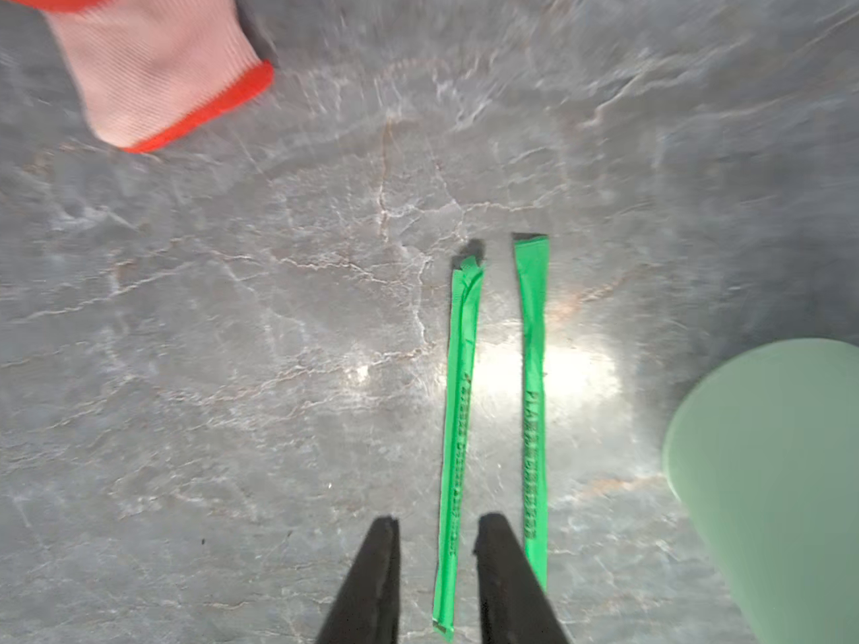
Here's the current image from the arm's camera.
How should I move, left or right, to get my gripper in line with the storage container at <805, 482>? Looks like right.
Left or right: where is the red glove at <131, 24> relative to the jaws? For the red glove at <131, 24>, it's left.
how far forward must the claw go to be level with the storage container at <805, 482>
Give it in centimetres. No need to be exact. About 4 centimetres along the axis.
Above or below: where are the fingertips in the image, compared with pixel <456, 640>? The fingertips appear above pixel <456, 640> in the image.
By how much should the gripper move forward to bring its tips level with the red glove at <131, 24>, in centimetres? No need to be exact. Approx. 11 centimetres.
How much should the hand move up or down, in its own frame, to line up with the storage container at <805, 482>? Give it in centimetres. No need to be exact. You'd move 3 centimetres down.
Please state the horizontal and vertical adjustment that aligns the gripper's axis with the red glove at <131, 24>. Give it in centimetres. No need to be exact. The gripper should go 10 centimetres left and 10 centimetres up.
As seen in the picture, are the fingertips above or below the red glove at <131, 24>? In the picture, the fingertips are below the red glove at <131, 24>.
